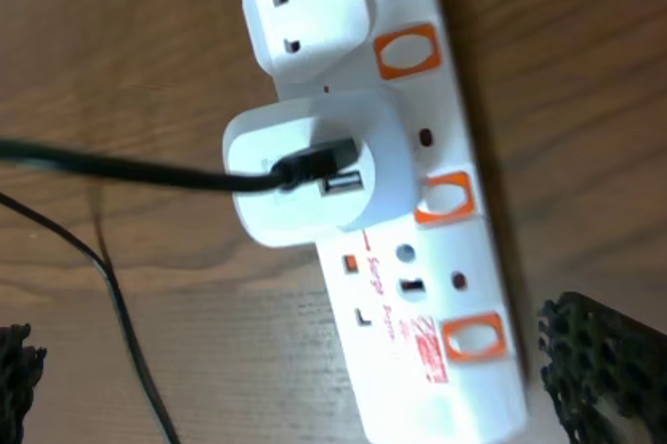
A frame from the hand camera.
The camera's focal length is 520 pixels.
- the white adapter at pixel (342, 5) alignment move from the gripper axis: Right by 26 millimetres, up by 46 millimetres
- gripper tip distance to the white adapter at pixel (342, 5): 130 millimetres
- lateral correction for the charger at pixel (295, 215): Right by 9 millimetres
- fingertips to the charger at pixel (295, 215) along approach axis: 82 millimetres
